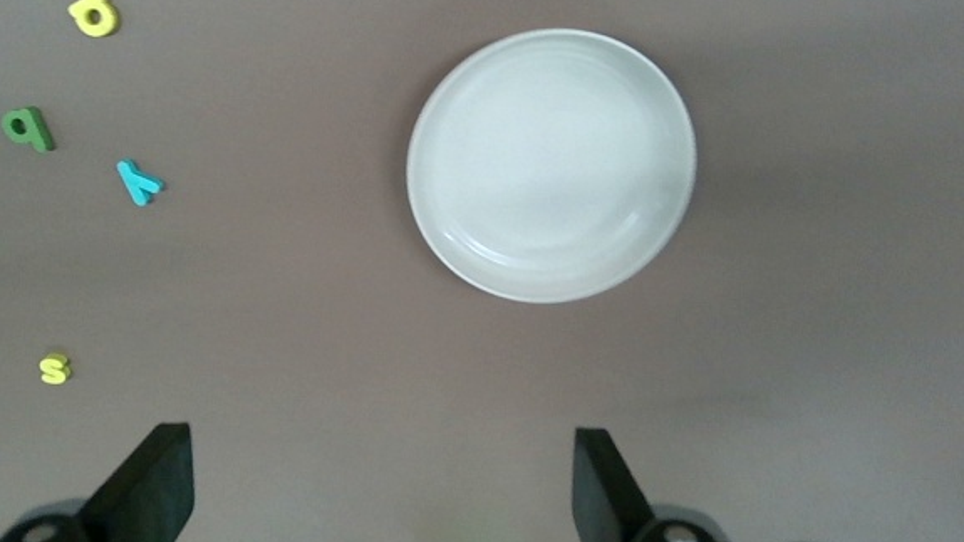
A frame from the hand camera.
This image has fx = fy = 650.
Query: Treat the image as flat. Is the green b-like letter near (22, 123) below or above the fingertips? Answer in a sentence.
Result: In the image, the green b-like letter near (22, 123) is above the fingertips.
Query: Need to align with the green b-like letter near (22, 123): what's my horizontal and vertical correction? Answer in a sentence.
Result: In the plane perpendicular to the gripper's axis, the tool must move to align with the green b-like letter near (22, 123) by 0.280 m left and 0.084 m up.
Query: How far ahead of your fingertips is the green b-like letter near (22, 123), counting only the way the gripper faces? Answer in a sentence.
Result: For the fingertips to be even with the green b-like letter near (22, 123), the arm must advance 0.313 m.
